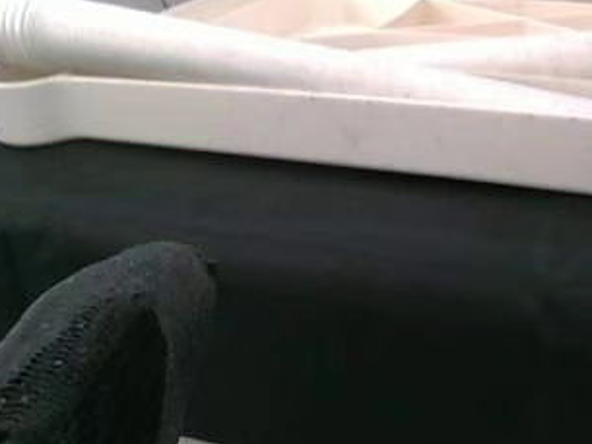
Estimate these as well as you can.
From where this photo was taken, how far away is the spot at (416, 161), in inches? about 14.0 in
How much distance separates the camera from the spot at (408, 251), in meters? about 0.305 m
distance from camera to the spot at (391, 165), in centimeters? about 36.5 cm
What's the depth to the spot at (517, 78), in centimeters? about 36.8 cm
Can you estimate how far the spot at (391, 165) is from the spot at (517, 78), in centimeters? about 7.5 cm
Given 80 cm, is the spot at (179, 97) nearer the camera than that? yep
